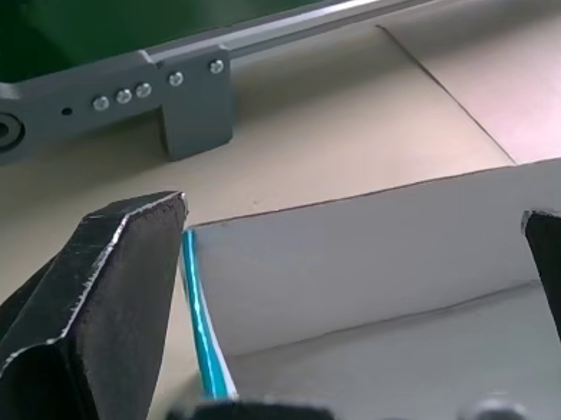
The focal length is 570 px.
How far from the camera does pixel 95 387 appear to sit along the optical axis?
0.06 metres

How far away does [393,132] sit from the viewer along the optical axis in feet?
1.20

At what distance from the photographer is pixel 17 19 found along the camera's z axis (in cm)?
27.9

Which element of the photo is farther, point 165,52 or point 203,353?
point 165,52

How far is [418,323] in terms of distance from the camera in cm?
26.8

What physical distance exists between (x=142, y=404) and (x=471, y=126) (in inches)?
13.51

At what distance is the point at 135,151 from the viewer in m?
0.33

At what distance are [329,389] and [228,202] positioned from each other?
0.12 meters

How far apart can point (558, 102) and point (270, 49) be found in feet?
0.74

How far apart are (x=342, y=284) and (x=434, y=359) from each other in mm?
62

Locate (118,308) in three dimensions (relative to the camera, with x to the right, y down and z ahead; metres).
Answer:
(-0.020, 0.012, 0.071)

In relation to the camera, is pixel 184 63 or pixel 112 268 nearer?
pixel 112 268

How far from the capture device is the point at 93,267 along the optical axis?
69mm

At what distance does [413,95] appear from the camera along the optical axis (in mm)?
395

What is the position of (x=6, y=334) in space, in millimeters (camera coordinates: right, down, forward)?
(-28, 13, 61)

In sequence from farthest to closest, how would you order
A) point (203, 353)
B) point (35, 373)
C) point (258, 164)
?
1. point (258, 164)
2. point (203, 353)
3. point (35, 373)

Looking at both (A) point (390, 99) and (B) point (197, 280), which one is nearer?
(B) point (197, 280)

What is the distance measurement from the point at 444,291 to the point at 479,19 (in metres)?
0.30

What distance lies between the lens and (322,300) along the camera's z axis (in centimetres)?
23.6

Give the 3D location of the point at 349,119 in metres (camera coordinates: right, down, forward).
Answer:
(0.046, -0.060, 0.372)

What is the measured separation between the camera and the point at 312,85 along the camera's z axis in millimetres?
393

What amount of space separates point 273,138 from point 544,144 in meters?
0.18

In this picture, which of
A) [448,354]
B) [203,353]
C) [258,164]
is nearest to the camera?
[203,353]
